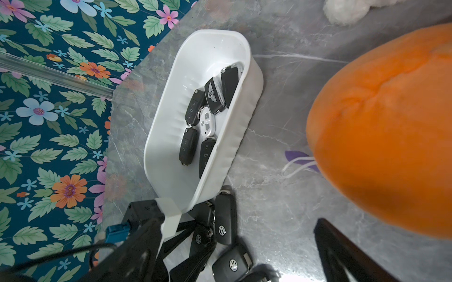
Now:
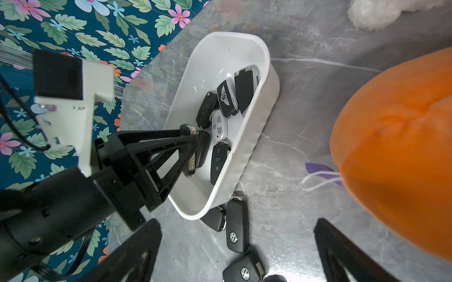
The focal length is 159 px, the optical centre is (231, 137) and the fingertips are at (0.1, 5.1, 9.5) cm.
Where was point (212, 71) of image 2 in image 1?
[199, 69]
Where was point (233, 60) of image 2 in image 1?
[219, 58]
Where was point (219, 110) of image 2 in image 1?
[207, 107]
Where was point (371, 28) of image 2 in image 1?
[344, 23]
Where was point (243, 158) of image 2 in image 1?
[230, 152]
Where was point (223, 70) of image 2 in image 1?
[210, 68]
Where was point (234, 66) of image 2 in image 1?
[220, 63]
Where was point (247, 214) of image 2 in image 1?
[235, 207]
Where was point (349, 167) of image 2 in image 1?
[320, 149]
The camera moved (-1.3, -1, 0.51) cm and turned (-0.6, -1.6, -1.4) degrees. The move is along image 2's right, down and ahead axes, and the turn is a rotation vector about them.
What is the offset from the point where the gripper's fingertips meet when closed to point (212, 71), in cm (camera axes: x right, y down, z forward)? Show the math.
Match in image 1: (199, 69)
Lens distortion: small
With the camera's turn undone = (199, 69) rotated by (0.6, 1.6, 1.4) degrees = (205, 67)
Shift in x = 205 - 212 = -7 px, too small to triangulate
Depth by eye ≈ 29.9 cm
Right of the camera ≈ -3.6 cm
Down from the camera ≈ -11.7 cm
From the fingertips = (right, down, depth) - fingertips = (-3.6, -11.7, 29.9) - (0.1, 5.1, 9.5) = (-3.7, -16.8, 20.4) cm
Is that point where the fingertips would close? no
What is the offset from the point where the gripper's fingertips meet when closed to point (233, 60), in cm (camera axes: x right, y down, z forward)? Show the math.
Match in image 1: (219, 58)
Lens distortion: small
With the camera's turn undone = (219, 58) rotated by (0.6, 1.6, 1.4) degrees = (225, 56)
Shift in x = 225 - 233 = -8 px, too small to triangulate
Depth by eye ≈ 27.7 cm
Right of the camera ≈ 0.3 cm
Down from the camera ≈ -12.5 cm
From the fingertips = (right, down, depth) - fingertips = (0.3, -12.5, 27.7) - (0.1, 5.1, 9.5) = (0.2, -17.6, 18.2) cm
Is that point where the fingertips would close? no
